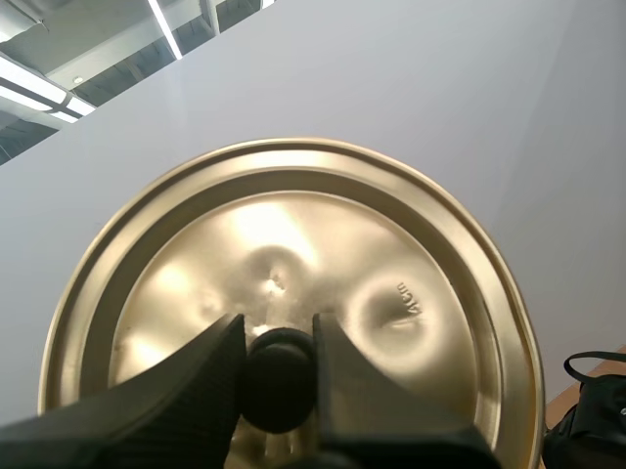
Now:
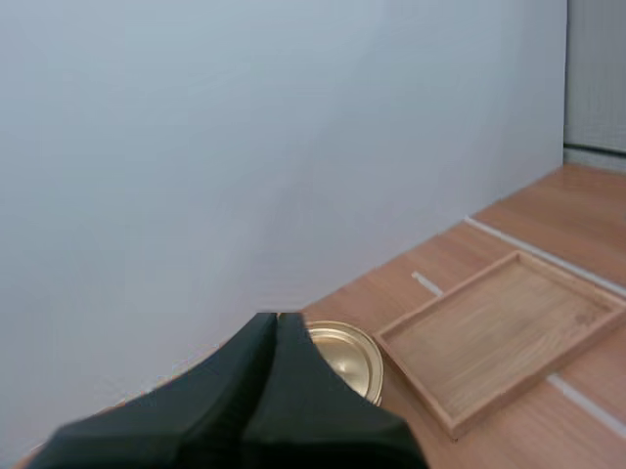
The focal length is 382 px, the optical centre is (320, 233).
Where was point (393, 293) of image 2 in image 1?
hidden
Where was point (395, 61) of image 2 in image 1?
[524, 223]
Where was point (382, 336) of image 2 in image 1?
out of view
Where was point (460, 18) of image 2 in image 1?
[574, 171]
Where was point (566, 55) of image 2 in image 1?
out of view
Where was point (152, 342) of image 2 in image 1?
out of view
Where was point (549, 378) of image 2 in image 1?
out of view
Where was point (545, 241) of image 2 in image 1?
out of view
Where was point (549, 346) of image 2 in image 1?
out of view
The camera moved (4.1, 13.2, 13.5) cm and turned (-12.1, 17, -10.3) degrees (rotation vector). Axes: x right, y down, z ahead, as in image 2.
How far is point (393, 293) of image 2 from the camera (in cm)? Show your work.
In image 1: hidden, so can't triangulate
Depth ~ 60.0 cm
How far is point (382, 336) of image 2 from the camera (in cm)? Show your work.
In image 1: out of view, so can't triangulate
Depth ~ 51.0 cm
